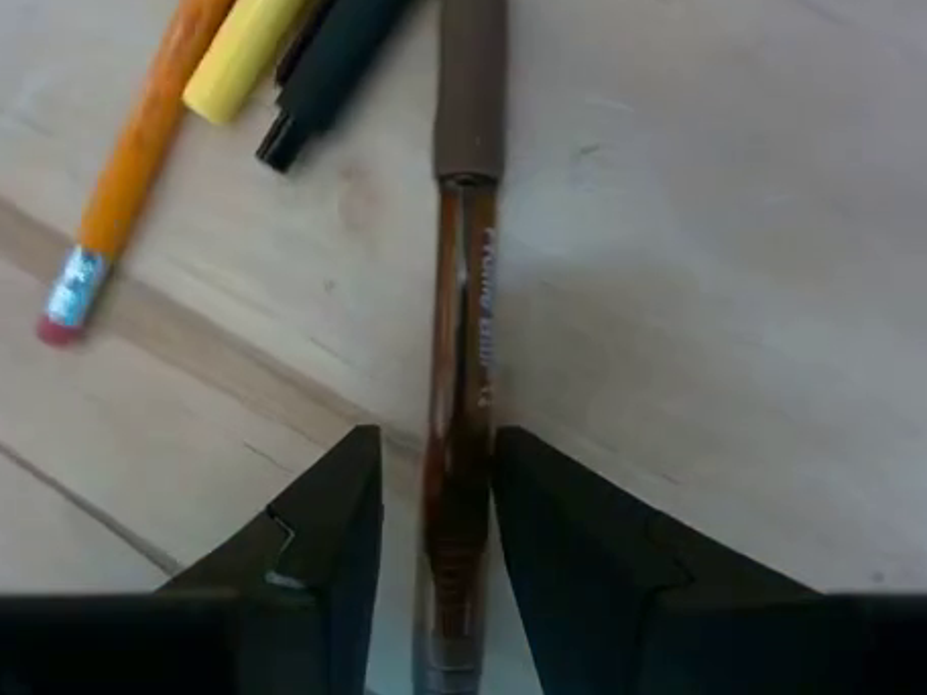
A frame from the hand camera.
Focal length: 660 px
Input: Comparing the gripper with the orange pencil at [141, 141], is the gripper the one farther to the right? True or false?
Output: true
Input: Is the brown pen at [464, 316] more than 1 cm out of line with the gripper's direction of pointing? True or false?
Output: true
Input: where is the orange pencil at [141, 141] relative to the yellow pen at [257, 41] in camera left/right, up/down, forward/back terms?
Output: 2.2 cm to the left, then 1.5 cm down, then 0.6 cm forward
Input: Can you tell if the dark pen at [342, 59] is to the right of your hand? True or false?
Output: false
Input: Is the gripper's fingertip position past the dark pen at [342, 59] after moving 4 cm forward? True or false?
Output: true
